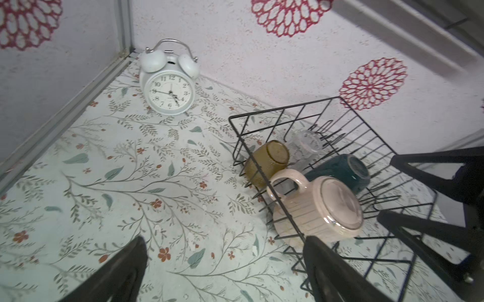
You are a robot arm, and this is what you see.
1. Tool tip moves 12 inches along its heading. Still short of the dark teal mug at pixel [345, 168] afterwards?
no
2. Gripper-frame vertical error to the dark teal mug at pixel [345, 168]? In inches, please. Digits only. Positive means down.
3.0
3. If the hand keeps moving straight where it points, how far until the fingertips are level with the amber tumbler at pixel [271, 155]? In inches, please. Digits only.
7.9
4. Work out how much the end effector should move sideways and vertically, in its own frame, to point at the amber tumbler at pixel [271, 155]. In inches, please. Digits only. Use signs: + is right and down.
[2.8, 2.2]
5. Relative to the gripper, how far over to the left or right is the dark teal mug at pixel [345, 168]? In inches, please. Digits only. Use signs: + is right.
8.2
